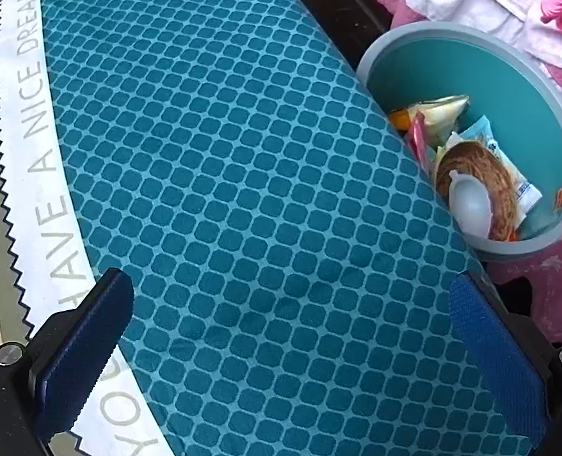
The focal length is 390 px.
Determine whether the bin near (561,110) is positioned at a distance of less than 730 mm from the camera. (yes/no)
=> Yes
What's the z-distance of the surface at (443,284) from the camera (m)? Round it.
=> 0.18 m
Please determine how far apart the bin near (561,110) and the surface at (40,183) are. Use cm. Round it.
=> 43 cm
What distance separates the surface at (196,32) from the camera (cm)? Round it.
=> 23 cm
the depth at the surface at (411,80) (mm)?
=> 363 mm
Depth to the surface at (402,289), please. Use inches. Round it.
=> 7 in
